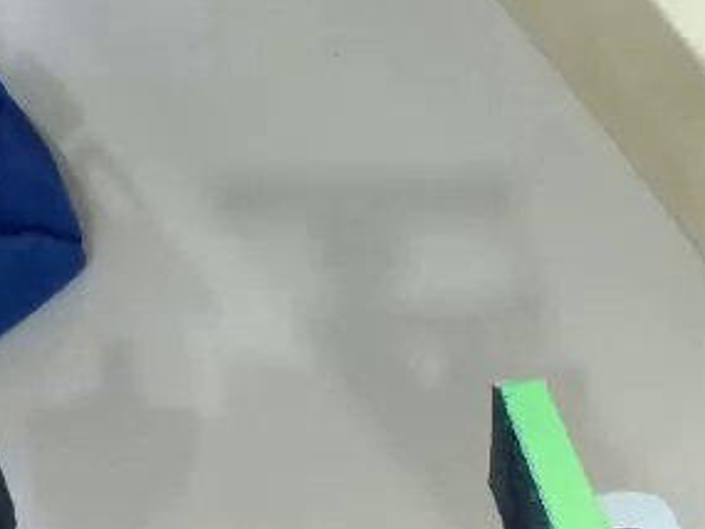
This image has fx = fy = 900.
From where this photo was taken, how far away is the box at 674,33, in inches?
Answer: ~6.7 in
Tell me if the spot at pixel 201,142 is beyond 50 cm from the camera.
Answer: nope
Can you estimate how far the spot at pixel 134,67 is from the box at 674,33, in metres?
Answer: ~0.153 m
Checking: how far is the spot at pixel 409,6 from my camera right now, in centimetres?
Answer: ~25.0 cm
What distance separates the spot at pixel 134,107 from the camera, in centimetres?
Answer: ~25.1 cm
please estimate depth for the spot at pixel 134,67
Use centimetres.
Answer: ~25.1 cm
